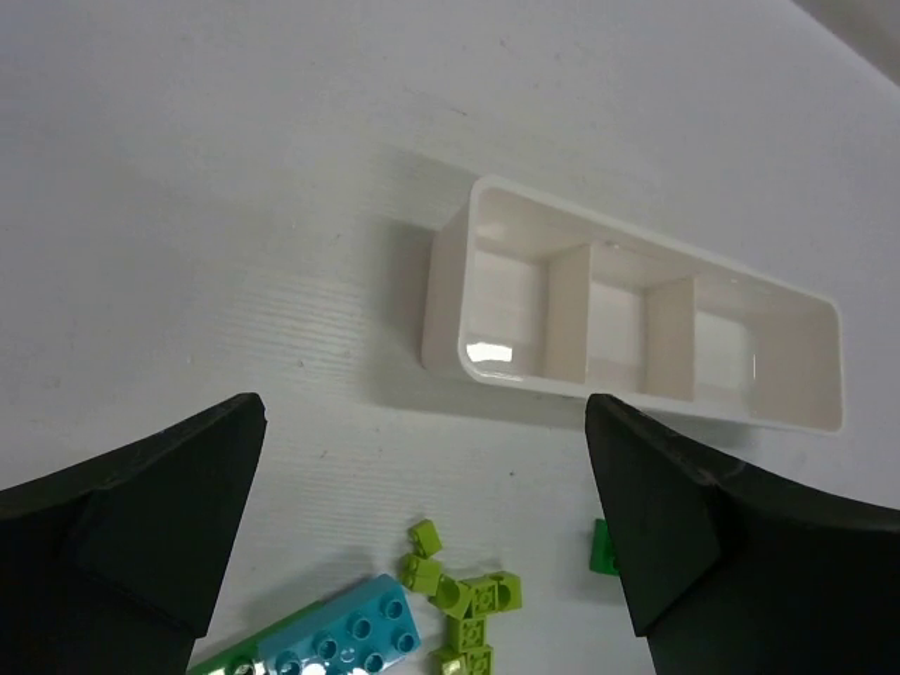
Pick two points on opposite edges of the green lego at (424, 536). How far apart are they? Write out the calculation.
Real size ~ 1.8 cm
Edges: (419, 523), (432, 556)
Size in the image = sqrt((432 - 419)**2 + (556 - 523)**2) = 35 px
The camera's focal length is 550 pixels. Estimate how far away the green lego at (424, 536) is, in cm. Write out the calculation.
Depth = focal length * real size / size in the image = 550 * 1.8 / 35 = 28.3 cm
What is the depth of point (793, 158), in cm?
49.8
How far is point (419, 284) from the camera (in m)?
0.300
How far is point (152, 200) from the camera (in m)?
0.242
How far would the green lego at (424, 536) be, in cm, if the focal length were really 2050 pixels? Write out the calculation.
Depth = focal length * real size / size in the image = 2050 * 1.8 / 35 = 105.4 cm
